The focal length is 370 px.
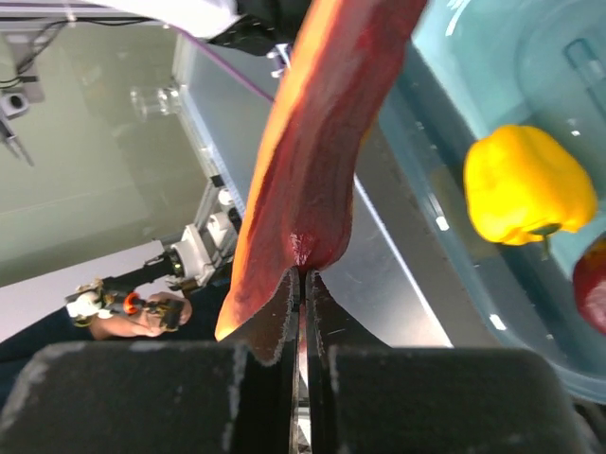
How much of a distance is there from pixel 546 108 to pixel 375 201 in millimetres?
216

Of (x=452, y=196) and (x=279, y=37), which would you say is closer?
(x=452, y=196)

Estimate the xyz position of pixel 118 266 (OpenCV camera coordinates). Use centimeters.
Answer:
(-104.0, 22.4, 204.2)

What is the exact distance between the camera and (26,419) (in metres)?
0.029

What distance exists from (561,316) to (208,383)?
38.7cm

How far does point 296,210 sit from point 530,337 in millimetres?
274

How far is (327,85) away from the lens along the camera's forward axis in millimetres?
130

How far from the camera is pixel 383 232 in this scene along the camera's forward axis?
18.42 inches

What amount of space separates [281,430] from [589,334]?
1.181ft

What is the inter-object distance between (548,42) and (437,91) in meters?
0.100

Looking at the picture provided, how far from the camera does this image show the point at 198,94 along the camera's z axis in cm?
83.4

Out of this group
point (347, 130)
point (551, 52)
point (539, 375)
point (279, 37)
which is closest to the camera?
point (539, 375)

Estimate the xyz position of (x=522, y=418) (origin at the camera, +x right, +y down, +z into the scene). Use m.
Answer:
(0.018, 0.016, 0.029)

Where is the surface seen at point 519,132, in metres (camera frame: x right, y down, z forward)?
(0.159, -0.069, 0.271)

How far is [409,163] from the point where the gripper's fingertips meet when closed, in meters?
0.203

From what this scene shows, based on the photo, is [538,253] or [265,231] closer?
[265,231]

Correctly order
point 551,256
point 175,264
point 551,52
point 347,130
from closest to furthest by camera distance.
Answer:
point 347,130 < point 551,52 < point 551,256 < point 175,264

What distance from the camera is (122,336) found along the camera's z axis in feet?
2.779

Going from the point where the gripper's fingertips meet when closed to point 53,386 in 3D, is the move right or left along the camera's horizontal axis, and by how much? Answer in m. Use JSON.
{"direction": "left", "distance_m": 0.020}

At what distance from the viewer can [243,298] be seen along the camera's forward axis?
0.471 ft

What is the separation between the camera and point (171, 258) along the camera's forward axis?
102.7cm

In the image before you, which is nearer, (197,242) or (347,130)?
(347,130)

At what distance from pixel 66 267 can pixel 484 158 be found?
2.197m

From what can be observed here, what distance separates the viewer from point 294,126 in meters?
0.132

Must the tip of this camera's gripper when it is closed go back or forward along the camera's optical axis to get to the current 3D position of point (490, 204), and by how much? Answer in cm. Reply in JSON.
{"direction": "forward", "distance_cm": 11.8}

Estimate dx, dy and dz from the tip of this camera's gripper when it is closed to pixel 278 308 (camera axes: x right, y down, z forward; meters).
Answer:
(-0.006, 0.005, -0.052)

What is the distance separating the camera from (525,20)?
0.277 m
